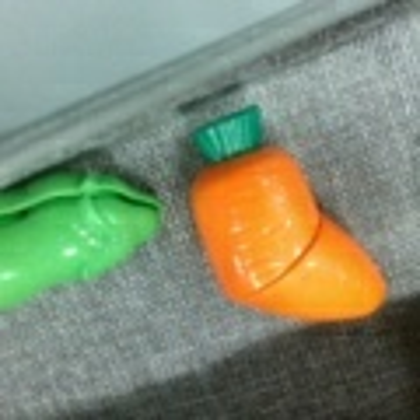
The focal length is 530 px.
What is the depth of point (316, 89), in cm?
16.2
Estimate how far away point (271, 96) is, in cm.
16.2
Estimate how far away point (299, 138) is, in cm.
16.5
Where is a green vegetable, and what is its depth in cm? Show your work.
Location: (71, 232)
Endpoints: (51, 176), (88, 278)
Size in pixels = √((88 − 51)² + (278 − 176)²) = 109 px
True size ≈ 3.0 cm
Distance = focal length × true size ÷ size in pixels = 530 × 3.0 ÷ 109 = 14.6 cm
